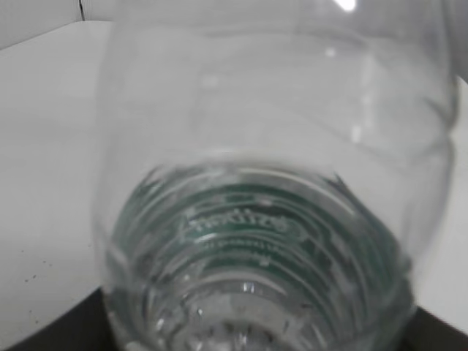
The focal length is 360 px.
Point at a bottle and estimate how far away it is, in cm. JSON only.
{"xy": [270, 145], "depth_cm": 29.0}
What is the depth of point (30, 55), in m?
0.458
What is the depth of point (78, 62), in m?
0.445
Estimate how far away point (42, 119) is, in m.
0.315
